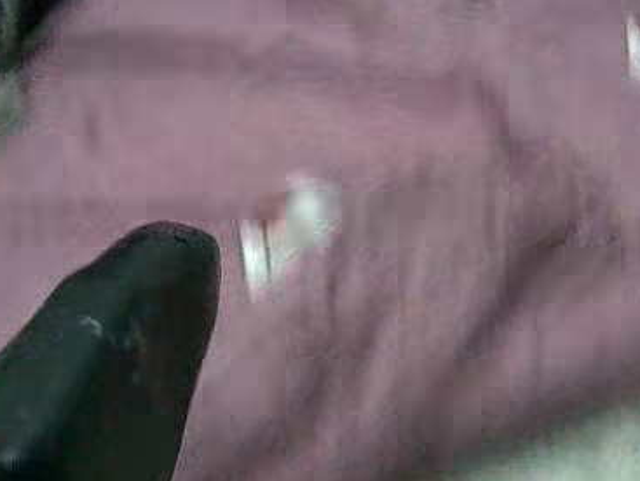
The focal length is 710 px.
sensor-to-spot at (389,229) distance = 0.27 m
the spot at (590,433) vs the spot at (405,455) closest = the spot at (405,455)
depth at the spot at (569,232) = 0.28 m
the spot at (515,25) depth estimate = 0.48 m
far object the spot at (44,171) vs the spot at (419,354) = the spot at (44,171)
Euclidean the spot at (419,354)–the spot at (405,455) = 0.03 m
